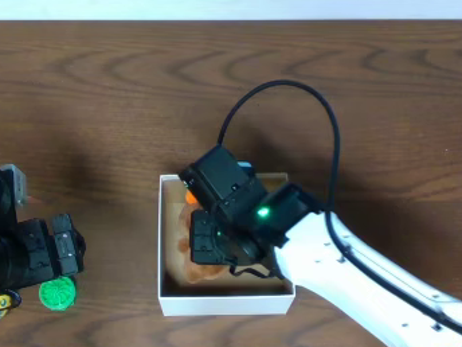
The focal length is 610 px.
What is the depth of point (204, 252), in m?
0.740
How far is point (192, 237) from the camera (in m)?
0.738
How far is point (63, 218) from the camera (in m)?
0.647
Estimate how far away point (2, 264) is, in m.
0.581
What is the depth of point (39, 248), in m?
0.626
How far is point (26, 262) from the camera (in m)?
0.627
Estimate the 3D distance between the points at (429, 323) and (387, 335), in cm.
4.1
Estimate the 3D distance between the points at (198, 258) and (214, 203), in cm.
11.2
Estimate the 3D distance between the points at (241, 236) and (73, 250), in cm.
18.1
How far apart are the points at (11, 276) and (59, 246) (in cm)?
6.2
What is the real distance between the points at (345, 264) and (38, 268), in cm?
30.8
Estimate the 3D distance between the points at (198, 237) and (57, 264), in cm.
17.9
